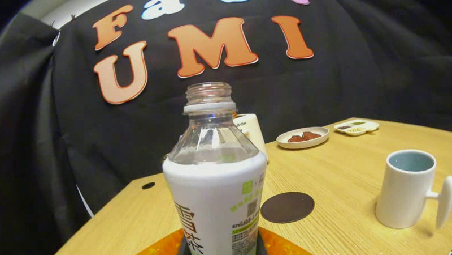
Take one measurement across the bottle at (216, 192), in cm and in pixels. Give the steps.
Real size ≈ 5.0 cm
Edges: (175, 206), (264, 177)
Apparent size = sqrt((264 - 175)^2 + (206 - 177)^2) = 94 px
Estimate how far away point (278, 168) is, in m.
0.423
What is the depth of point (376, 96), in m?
0.752
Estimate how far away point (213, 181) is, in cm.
8.1
